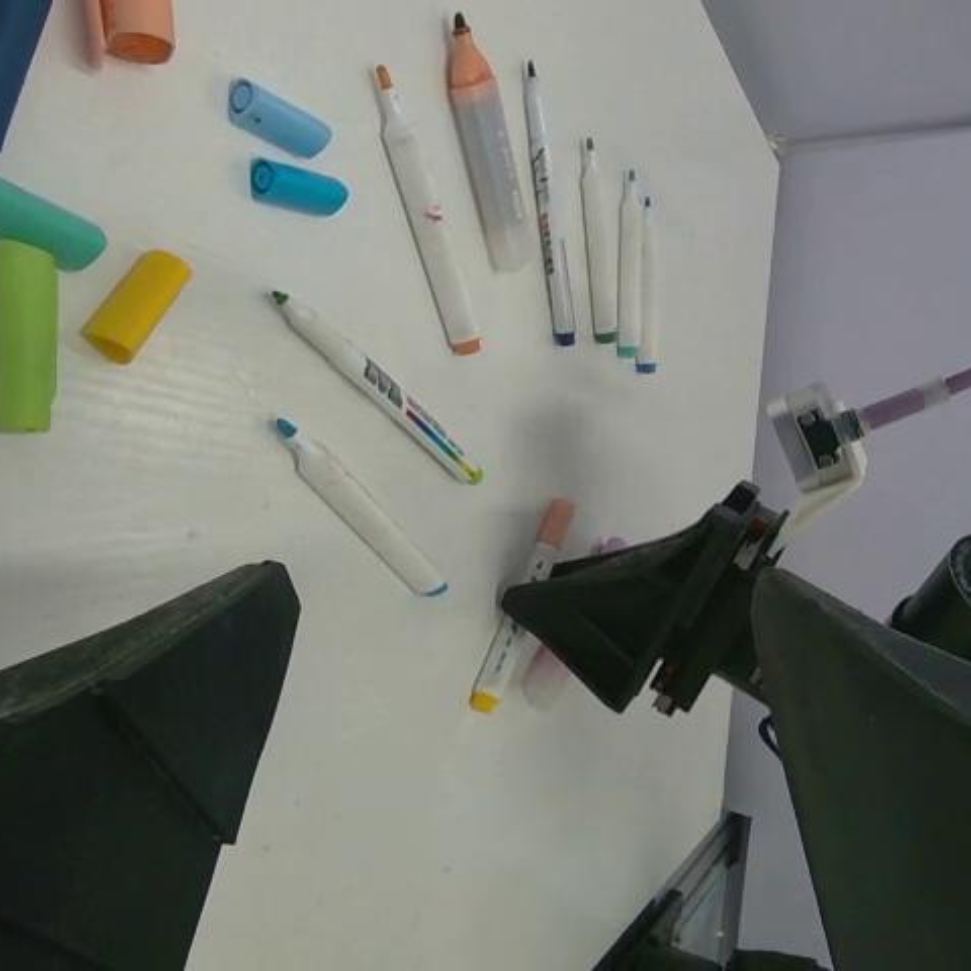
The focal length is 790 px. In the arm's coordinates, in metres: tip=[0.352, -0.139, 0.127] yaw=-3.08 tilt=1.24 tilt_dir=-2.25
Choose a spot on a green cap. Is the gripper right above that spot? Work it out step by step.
Green cap: at (25, 282)
Going straight down, the gripper lands at: (114, 526)
Offset right in the image ≈ -0.023 m
Offset up in the image ≈ 0.060 m
Image right, in the arm's axes = (cos(yaw), sin(yaw)) = (cos(-3.08), sin(-3.08)) = (-0.998, -0.062)
Image up, in the arm's axes = (-sin(yaw), cos(yaw)) = (0.062, -0.998)
Move = offset right * image right + offset up * image up = -0.023 * (-0.998, -0.062) + 0.060 * (0.062, -0.998) = (0.027, -0.058) m
Target = tip + move = (0.352, -0.139) + (0.027, -0.058) = (0.379, -0.197) m
Distance to move = sqrt(0.027^2 + (-0.058)^2) = 0.064 m
Lined up (within 0.02 m)? 0.064 >= 0.02, so no
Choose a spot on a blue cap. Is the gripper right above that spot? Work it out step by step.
Blue cap: at (259, 112)
Going straight down, the gripper lands at: (114, 526)
Offset right in the image ≈ 0.045 m
Offset up in the image ≈ 0.115 m
Image right, in the arm's axes = (cos(yaw), sin(yaw)) = (cos(-3.08), sin(-3.08)) = (-0.998, -0.062)
Image up, in the arm's axes = (-sin(yaw), cos(yaw)) = (0.062, -0.998)
Move = offset right * image right + offset up * image up = 0.045 * (-0.998, -0.062) + 0.115 * (0.062, -0.998) = (-0.038, -0.118) m
Target = tip + move = (0.352, -0.139) + (-0.038, -0.118) = (0.314, -0.257) m
Distance to move = sqrt((-0.038)^2 + (-0.118)^2) = 0.124 m
Lined up (within 0.02 m)? 0.124 >= 0.02, so no
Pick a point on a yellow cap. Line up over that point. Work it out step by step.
Yellow cap: at (124, 322)
Going straight down, the gripper lands at: (114, 526)
Offset right in the image ≈ 0.000 m
Offset up in the image ≈ 0.052 m
Image right, in the arm's axes = (cos(yaw), sin(yaw)) = (cos(-3.08), sin(-3.08)) = (-0.998, -0.062)
Image up, in the arm's axes = (-sin(yaw), cos(yaw)) = (0.062, -0.998)
Move = offset right * image right + offset up * image up = 0.000 * (-0.998, -0.062) + 0.052 * (0.062, -0.998) = (0.003, -0.052) m
Target = tip + move = (0.352, -0.139) + (0.003, -0.052) = (0.355, -0.191) m
Distance to move = sqrt(0.003^2 + (-0.052)^2) = 0.052 m
Lined up before the move (within 0.02 m)? 0.052 >= 0.02, so no
